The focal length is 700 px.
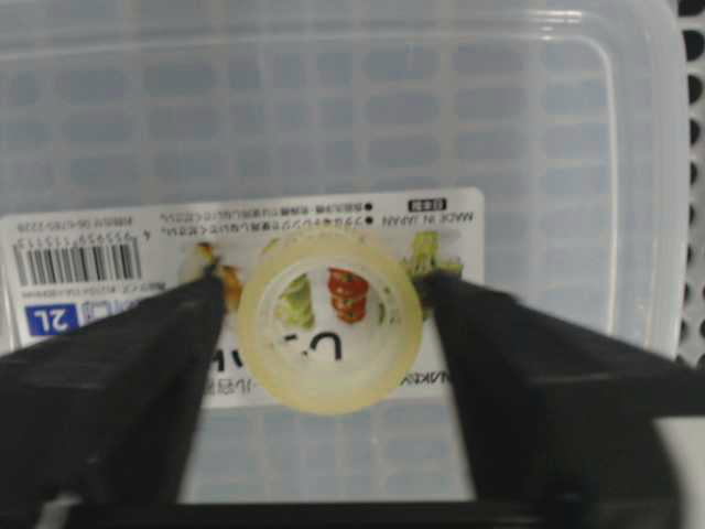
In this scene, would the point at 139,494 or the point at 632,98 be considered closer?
the point at 139,494

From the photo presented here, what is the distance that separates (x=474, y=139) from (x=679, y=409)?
0.086m

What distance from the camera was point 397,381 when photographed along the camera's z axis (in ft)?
0.530

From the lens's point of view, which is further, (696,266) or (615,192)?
(696,266)

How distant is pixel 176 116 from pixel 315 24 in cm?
3.7

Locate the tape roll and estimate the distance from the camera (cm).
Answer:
(328,388), 16.6 cm

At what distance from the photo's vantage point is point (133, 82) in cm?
15.7

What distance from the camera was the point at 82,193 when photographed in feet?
0.536

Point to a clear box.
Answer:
[331, 99]

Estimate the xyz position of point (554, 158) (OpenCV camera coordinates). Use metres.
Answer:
(0.050, -0.023, 0.162)

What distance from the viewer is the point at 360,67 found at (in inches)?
6.15

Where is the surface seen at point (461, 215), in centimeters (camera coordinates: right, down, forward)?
(2.9, -1.0, 16.5)

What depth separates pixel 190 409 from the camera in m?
0.138

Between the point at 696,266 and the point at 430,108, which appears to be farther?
the point at 696,266

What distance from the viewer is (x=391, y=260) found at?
16.2 centimetres

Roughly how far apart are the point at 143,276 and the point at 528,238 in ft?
0.303

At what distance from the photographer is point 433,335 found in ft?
0.568

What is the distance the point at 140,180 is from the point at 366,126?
5.4cm

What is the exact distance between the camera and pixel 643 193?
0.536ft
